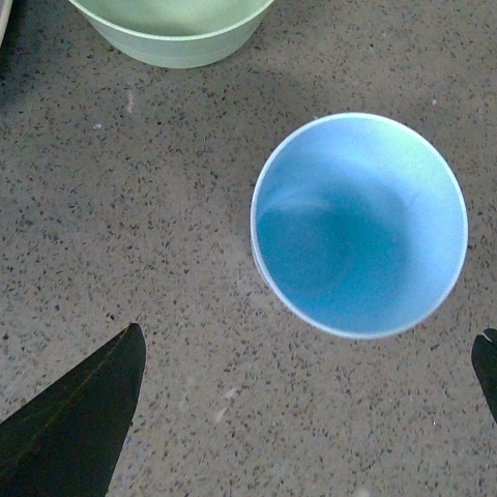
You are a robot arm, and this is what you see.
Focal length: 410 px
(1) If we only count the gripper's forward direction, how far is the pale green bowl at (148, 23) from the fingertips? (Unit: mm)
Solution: 175 millimeters
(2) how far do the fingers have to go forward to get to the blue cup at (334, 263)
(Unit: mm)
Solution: 109 millimeters
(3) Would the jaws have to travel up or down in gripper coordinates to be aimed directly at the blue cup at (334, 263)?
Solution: Down
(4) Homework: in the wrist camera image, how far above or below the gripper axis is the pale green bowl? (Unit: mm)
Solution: 67 millimeters up
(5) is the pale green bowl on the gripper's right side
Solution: No
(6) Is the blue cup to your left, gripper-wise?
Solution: No
